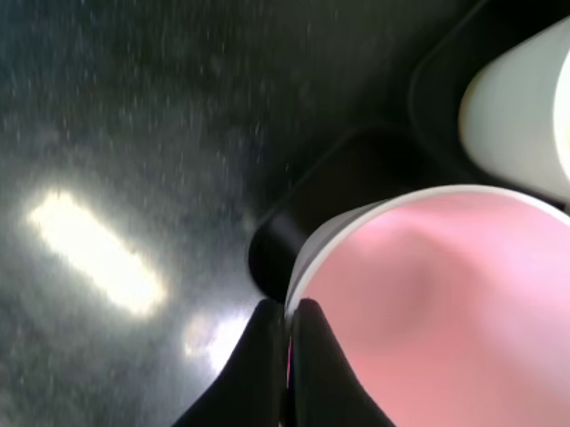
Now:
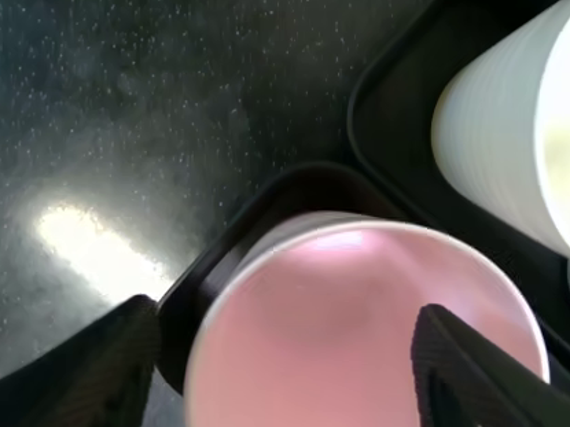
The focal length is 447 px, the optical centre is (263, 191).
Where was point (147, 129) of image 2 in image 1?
[230, 104]
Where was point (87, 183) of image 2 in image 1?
[178, 146]
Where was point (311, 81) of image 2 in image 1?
[365, 72]
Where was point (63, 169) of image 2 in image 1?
[159, 133]
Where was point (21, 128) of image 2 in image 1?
[125, 97]
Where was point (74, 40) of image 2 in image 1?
[174, 27]
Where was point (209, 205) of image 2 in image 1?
[278, 169]
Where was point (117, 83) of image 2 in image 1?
[208, 64]
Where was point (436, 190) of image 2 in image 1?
[461, 164]
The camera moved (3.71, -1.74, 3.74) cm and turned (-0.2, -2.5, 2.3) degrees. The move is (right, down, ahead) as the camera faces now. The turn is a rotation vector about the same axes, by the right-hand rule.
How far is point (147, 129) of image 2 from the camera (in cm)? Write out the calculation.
Match in image 1: (230, 104)
Lens distortion: small
Without the rotation = (230, 104) rotated by (0.2, 2.5, -2.3) degrees = (246, 104)
Shift in x = 246 - 147 = 99 px
Pixels from centre = 246 - 263 = -17 px
Depth = (focal length * move right - pixels from centre * move ahead) / shift = (447 * 3.71 - (-17) * 3.74) / 99 = (1658.37 - (-63.58)) / 99 = 1721.95 / 99 = 17.4 cm
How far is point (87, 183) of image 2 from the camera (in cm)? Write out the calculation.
Match in image 1: (178, 146)
Lens distortion: small
Without the rotation = (178, 146) rotated by (0.2, 2.5, -2.3) degrees = (196, 148)
Shift in x = 196 - 87 = 109 px
Pixels from centre = 196 - 263 = -67 px
Depth = (focal length * move right - pixels from centre * move ahead) / shift = (447 * 3.71 - (-67) * 3.74) / 109 = (1658.37 - (-250.58)) / 109 = 1908.95 / 109 = 17.5 cm
